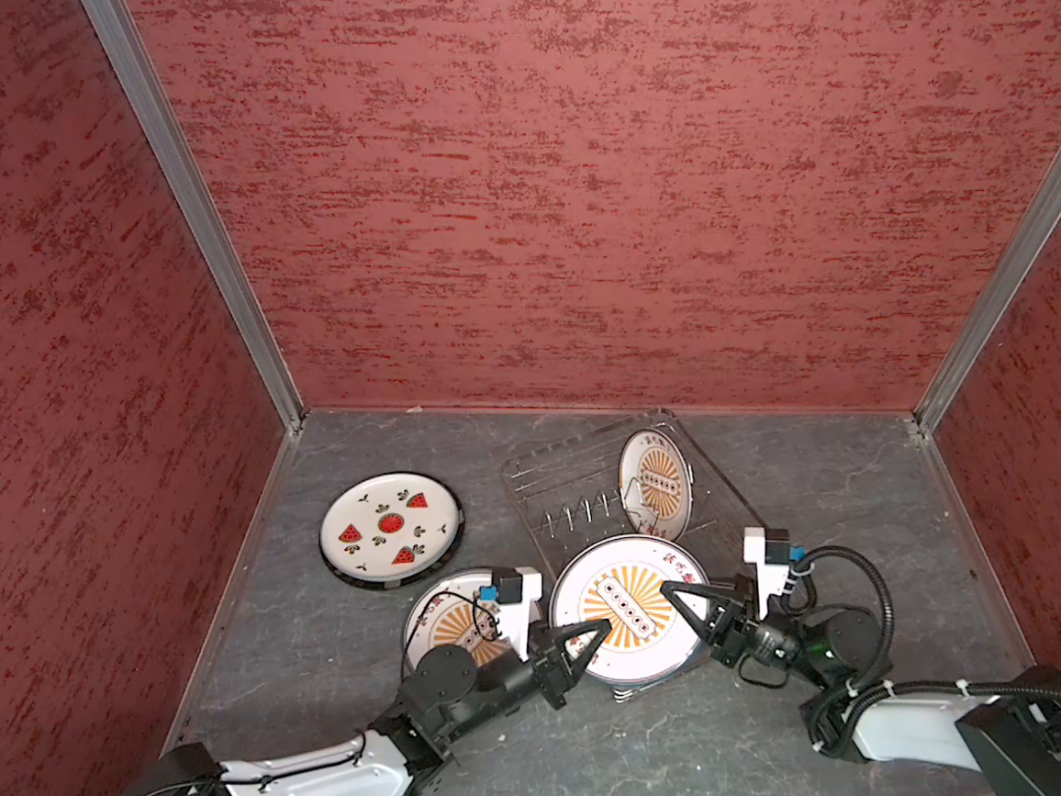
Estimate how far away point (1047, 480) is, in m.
0.971
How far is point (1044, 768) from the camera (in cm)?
45.7
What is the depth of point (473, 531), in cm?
107.8
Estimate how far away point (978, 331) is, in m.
1.133
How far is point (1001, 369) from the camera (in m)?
1.089
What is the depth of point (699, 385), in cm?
123.4
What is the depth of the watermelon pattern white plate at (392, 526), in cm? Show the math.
Actual size ≈ 22.2 cm
Endpoints: (321, 546), (464, 506)
Size in pixels = √((464 − 321)² + (546 − 506)²) = 148 px
Focal length ≈ 660 px
Distance = focal length × actual size / size in pixels = 660 × 22.2 / 148 = 99.0 cm
